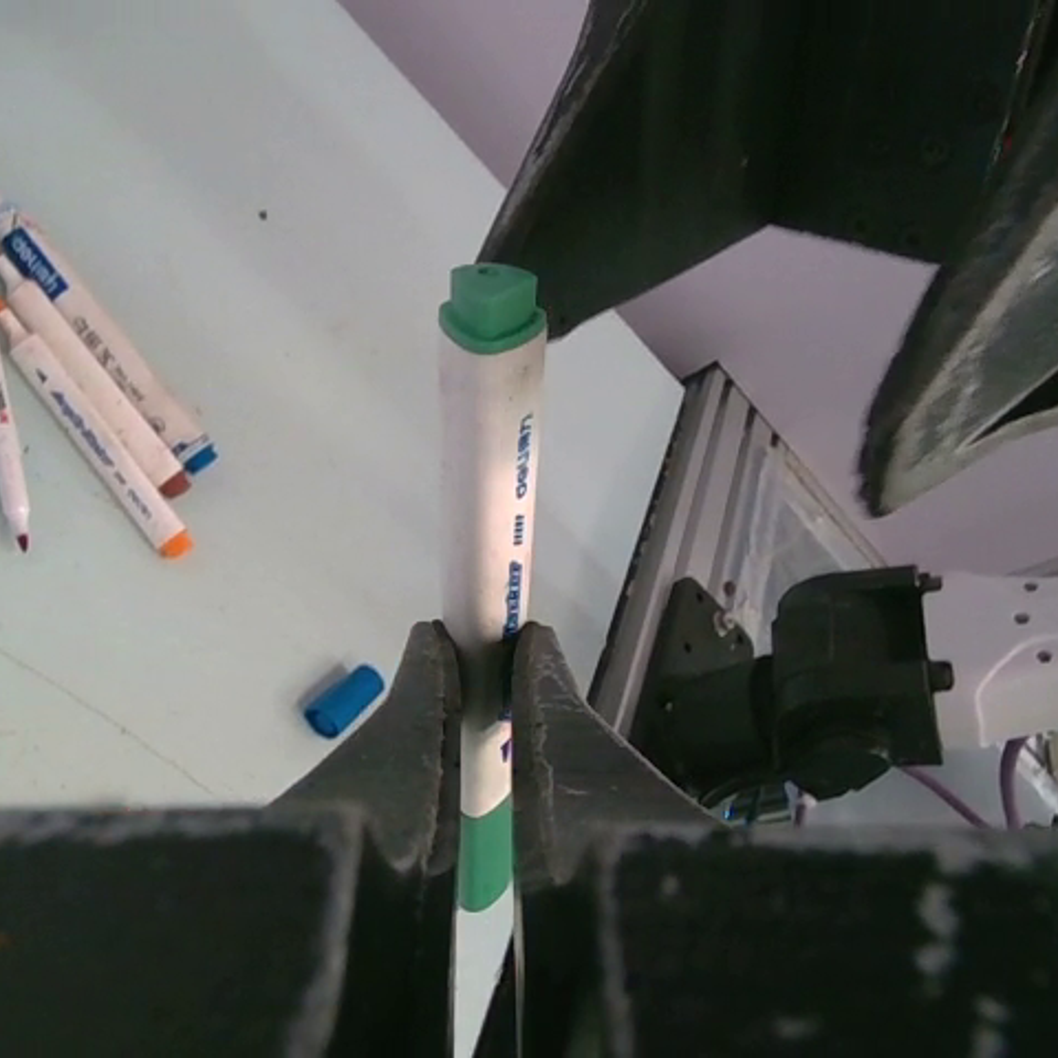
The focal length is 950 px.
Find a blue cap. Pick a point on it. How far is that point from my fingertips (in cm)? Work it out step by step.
Where the fingertips would meet: pixel (491, 644), depth ≈ 14.9 cm
Blue cap: pixel (340, 704), depth ≈ 36.3 cm
Ahead = object depth − fingertip depth = 36.3 − 14.9 = 21.4 cm
Right of the fingertips ≈ -6.1 cm
Down from the fingertips ≈ 4.8 cm
Distance = √(ahead² + right² + down²) = √(21.4² + (-6.1)² + 4.8²) = 22.8 cm
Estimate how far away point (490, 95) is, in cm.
61.7
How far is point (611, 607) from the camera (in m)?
0.518
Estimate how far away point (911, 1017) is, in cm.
3.1
